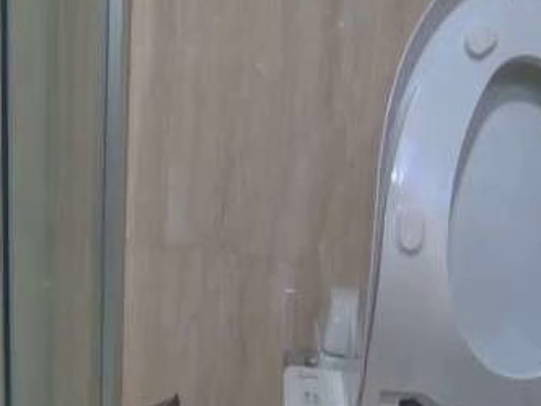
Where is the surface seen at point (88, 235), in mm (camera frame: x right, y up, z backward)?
(-310, -43, -904)

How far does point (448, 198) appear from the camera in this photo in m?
0.66

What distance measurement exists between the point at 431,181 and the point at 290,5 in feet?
1.39

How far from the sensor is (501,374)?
2.166 feet

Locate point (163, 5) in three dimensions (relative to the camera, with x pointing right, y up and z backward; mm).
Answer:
(-192, 262, -972)

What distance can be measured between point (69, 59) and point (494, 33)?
2.004 ft

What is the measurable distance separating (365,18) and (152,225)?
483 millimetres

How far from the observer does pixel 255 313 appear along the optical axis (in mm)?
1023

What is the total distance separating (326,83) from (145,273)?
43.1 cm

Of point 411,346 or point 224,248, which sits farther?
point 224,248

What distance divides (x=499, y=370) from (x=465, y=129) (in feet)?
0.77

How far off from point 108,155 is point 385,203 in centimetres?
51.6

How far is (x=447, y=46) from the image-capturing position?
69.8 cm

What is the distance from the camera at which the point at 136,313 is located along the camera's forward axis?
1.02m

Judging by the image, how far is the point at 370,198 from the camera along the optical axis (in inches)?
39.34

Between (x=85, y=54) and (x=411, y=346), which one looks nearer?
(x=411, y=346)

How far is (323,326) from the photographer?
0.86 meters

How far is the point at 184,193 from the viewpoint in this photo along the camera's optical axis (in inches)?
39.41

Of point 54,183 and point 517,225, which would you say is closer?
point 517,225

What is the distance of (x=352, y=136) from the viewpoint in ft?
3.27

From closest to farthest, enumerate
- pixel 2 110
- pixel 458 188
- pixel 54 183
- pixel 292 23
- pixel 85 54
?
1. pixel 2 110
2. pixel 458 188
3. pixel 54 183
4. pixel 85 54
5. pixel 292 23

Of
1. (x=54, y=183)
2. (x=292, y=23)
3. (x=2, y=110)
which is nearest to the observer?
(x=2, y=110)

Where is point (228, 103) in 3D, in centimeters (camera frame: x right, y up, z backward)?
(-7.8, 13.4, -98.7)
